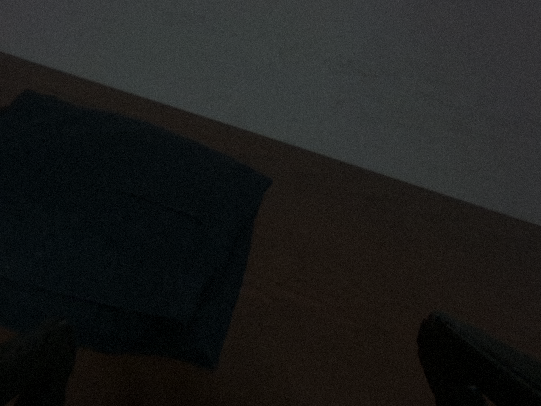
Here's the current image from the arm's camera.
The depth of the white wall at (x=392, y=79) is 53.7cm.
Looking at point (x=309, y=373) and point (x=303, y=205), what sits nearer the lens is point (x=309, y=373).
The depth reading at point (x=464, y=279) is 44.2cm.
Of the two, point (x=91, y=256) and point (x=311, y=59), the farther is point (x=311, y=59).
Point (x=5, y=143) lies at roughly 28.3cm from the camera.
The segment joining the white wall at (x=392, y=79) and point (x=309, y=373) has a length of 43.0cm.
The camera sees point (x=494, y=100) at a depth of 54.6cm.
